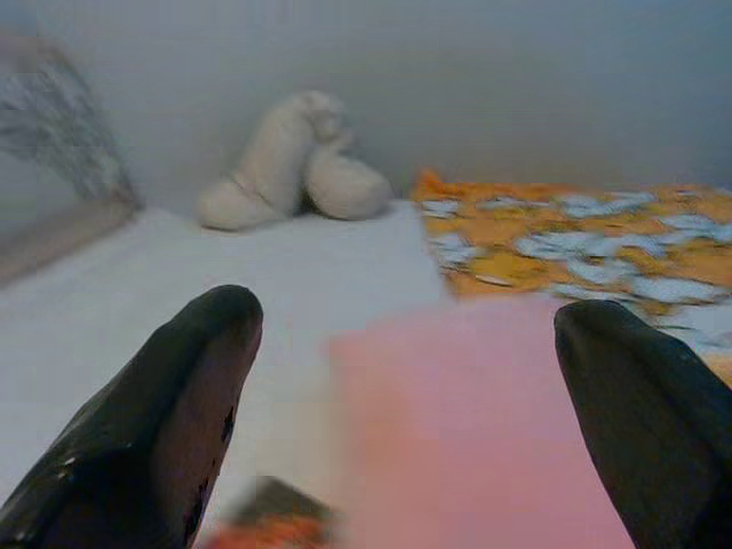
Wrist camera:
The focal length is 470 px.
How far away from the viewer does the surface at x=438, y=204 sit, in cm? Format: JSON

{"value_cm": 113.9}

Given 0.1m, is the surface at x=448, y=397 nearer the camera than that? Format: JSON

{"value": false}

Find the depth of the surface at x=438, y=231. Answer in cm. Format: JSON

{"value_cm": 95.6}

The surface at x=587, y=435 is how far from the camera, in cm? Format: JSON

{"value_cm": 9.2}

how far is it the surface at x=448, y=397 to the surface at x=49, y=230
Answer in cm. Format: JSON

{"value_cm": 93.3}

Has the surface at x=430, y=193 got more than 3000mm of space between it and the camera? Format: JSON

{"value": false}

